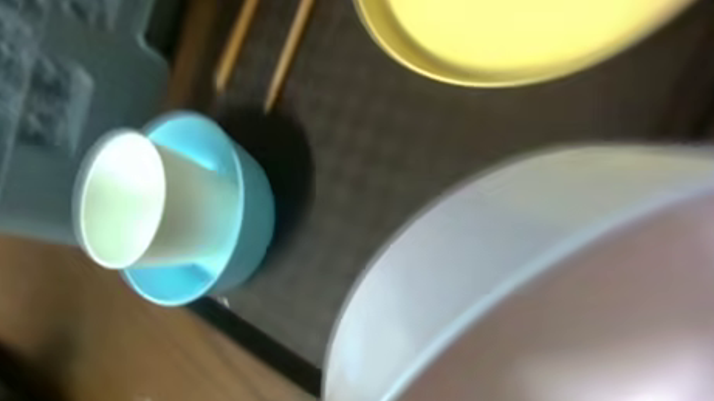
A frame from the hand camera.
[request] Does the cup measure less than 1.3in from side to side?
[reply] no
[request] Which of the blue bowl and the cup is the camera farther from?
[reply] the blue bowl
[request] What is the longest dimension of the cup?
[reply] 3.8in
